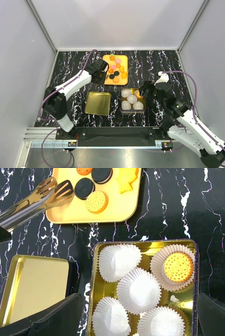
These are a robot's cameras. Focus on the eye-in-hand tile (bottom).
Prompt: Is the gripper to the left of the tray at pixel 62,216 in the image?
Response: Nope

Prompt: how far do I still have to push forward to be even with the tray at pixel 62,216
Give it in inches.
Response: 11.9 inches

